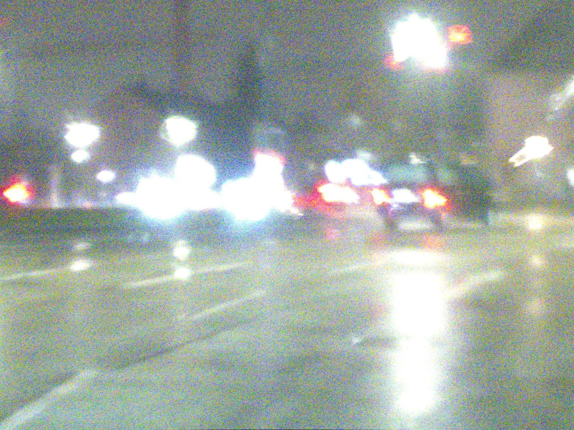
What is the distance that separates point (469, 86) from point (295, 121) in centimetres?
656

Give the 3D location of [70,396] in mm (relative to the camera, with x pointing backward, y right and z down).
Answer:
(-8500, -1497, 1249)

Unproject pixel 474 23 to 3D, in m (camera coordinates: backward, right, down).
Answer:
(-45.26, 6.89, -7.02)

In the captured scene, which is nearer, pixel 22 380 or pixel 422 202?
pixel 22 380

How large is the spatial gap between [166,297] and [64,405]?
708 cm

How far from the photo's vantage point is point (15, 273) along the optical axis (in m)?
17.8

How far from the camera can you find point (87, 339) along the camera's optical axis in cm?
1129

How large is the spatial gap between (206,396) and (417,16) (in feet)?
126

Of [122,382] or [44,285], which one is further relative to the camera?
[44,285]

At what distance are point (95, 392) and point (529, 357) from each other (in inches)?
160

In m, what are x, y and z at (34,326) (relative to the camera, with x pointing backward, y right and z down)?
(-12.58, -2.58, 1.14)

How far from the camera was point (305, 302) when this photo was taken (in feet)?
48.0

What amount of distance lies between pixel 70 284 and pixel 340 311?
424 cm

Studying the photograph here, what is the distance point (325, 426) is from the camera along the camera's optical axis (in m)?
7.49

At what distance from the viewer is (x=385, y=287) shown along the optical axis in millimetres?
16849

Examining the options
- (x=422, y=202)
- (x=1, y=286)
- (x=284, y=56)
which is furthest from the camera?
(x=284, y=56)

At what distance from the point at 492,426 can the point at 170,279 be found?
10.0m

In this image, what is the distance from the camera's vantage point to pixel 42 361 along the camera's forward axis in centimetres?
1002

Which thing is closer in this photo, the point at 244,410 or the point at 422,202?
the point at 244,410

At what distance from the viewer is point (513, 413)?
806 centimetres

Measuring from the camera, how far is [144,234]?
93.3ft

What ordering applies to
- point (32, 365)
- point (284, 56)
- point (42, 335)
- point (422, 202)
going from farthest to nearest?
point (284, 56), point (422, 202), point (42, 335), point (32, 365)

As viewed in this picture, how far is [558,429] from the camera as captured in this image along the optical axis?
7573 millimetres
